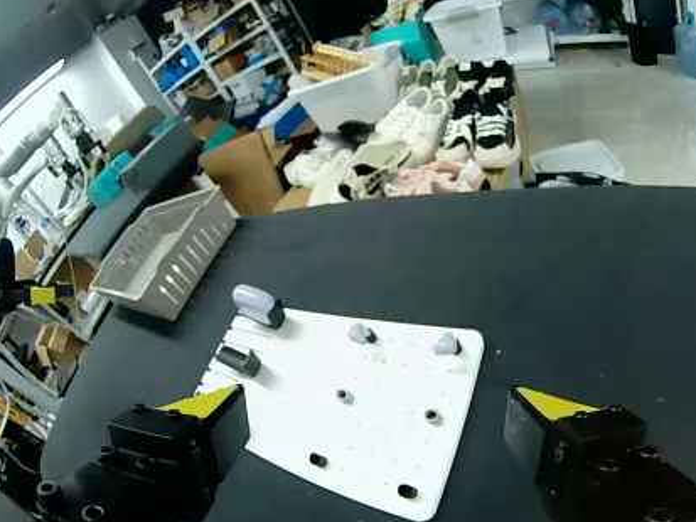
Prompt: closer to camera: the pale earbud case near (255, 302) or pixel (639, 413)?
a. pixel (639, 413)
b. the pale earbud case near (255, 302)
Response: a. pixel (639, 413)

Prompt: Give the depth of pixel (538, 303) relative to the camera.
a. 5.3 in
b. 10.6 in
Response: b. 10.6 in

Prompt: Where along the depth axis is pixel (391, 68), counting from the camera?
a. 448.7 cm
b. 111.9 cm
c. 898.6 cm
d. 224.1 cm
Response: b. 111.9 cm

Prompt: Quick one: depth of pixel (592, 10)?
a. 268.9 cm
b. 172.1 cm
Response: b. 172.1 cm

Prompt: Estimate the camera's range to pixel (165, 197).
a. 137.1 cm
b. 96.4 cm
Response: a. 137.1 cm

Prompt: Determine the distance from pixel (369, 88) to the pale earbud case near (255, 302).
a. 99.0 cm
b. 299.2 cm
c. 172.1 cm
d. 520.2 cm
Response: a. 99.0 cm

